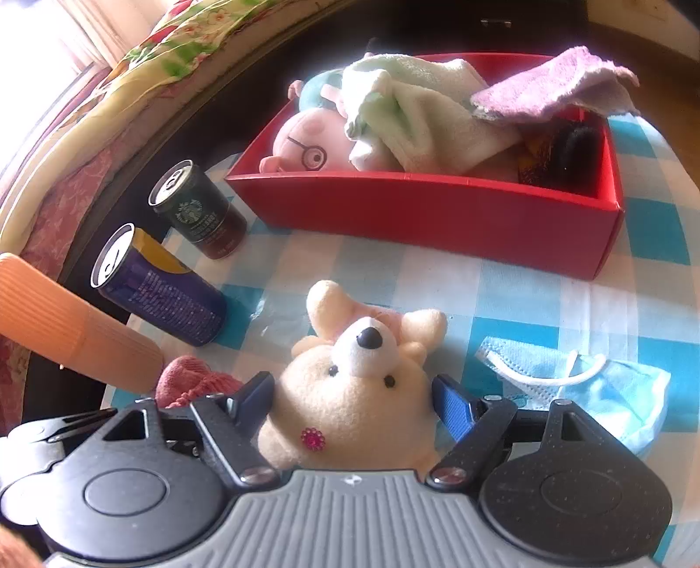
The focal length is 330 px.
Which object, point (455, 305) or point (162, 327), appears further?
point (162, 327)

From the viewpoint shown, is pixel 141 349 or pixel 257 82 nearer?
pixel 141 349

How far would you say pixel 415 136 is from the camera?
19.6cm

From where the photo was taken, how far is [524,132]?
0.180 m

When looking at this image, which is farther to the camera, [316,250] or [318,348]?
[316,250]

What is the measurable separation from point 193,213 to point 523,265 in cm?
25.7

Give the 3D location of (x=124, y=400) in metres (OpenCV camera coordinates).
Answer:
(-0.242, 0.103, 0.272)

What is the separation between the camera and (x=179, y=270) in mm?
215

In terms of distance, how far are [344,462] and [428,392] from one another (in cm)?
4.3

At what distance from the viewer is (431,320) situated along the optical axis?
13.8 cm

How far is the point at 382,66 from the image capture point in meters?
0.196

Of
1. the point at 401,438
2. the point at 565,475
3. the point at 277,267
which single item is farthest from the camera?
the point at 277,267

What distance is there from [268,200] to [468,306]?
174 millimetres

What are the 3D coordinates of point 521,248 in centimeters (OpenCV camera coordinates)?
(9.9, -3.2, 17.3)

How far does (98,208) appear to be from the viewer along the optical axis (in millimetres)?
392

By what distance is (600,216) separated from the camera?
0.118m

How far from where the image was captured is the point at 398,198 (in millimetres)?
184

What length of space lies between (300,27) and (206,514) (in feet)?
2.593

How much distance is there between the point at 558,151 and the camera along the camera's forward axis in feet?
0.498

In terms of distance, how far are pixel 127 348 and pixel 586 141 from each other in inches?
14.25

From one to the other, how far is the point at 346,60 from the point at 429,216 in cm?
71.6

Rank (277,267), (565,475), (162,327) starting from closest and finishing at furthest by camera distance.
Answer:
1. (565,475)
2. (162,327)
3. (277,267)

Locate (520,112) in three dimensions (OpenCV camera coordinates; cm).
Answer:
(9.8, -11.2, 14.9)
